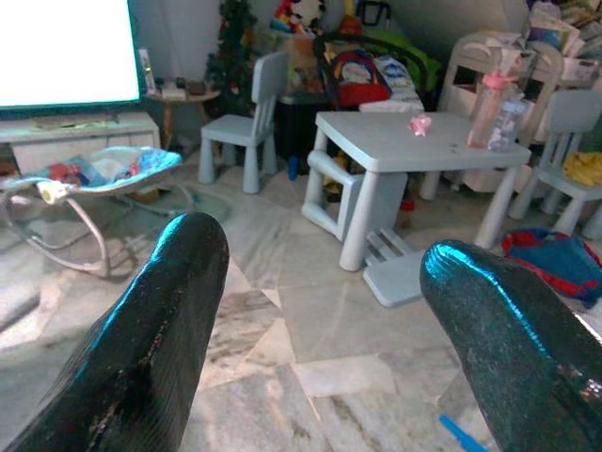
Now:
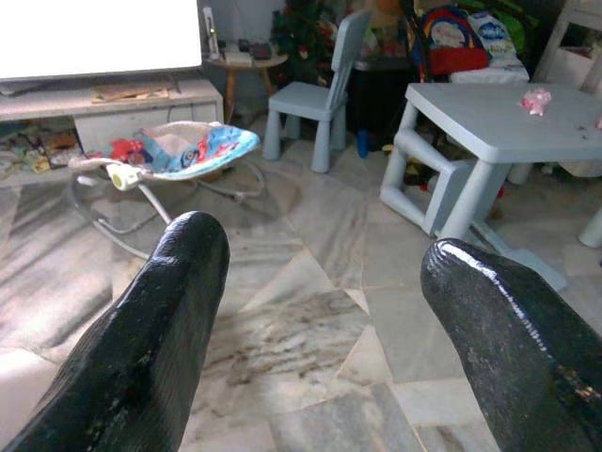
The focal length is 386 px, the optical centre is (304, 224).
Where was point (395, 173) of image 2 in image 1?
[313, 190]
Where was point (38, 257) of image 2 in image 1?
out of view
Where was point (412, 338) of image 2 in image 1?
[317, 326]
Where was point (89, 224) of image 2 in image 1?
[23, 242]
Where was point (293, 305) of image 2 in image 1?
hidden
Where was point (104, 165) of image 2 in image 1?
[36, 183]
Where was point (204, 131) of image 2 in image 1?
[135, 154]
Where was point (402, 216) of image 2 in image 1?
[320, 227]
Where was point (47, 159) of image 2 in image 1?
out of view
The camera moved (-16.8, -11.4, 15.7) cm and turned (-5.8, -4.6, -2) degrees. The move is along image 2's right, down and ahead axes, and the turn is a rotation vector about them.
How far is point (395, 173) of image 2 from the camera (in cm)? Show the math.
In image 1: (313, 190)
Lens distortion: small
With the camera's turn undone = (313, 190) rotated by (5.8, 4.6, 2) degrees = (346, 151)
Shift in x = 346 - 395 = -49 px
Pixels from centre = 346 - 304 = 42 px
Depth = (focal length * move right - pixels from centre * move ahead) / shift = (386 * (-16.8) - 42 * 15.7) / (-49) = (-6484.8 - 659.4) / (-49) = -7144.2 / (-49) = 145.8 cm
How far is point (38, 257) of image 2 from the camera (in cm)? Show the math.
In image 1: out of view, so can't triangulate
Estimated depth ≈ 115.0 cm
